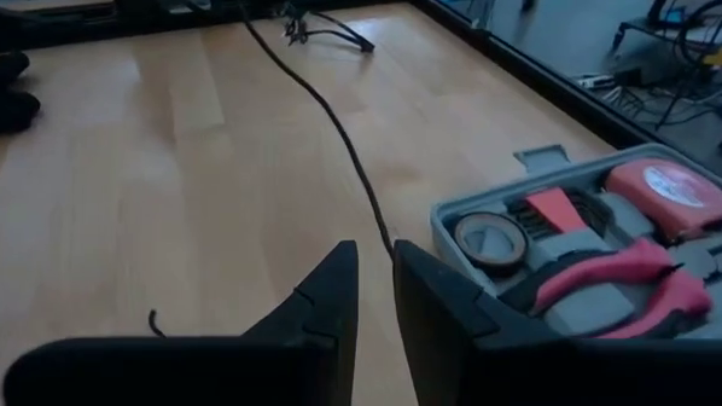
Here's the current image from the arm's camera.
How far left/right must the TCP travel to sit in line with the toolbox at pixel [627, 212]? In centimetres, please. No need to be exact. Leave out the unit. Use signs: + is right. 17
Compute the distance along the gripper's forward axis from the finger tips to the toolbox. In centimetres, please. No need to be exact. Leave out the unit. 13
